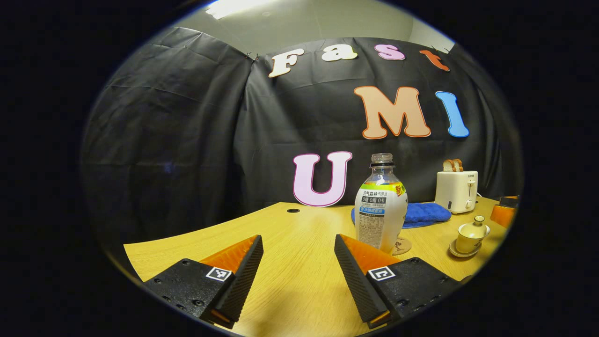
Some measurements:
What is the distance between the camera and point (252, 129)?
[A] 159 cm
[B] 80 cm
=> [B] 80 cm
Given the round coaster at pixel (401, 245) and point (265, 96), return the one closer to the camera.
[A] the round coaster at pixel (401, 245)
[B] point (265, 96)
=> [A] the round coaster at pixel (401, 245)
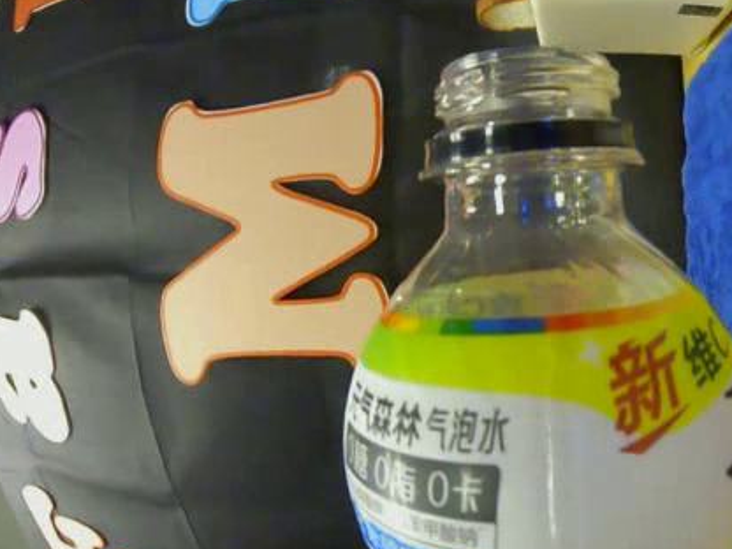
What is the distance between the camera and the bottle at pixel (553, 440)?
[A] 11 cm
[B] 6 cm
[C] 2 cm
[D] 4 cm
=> [B] 6 cm
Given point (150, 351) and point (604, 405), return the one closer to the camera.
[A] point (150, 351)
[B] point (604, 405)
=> [B] point (604, 405)
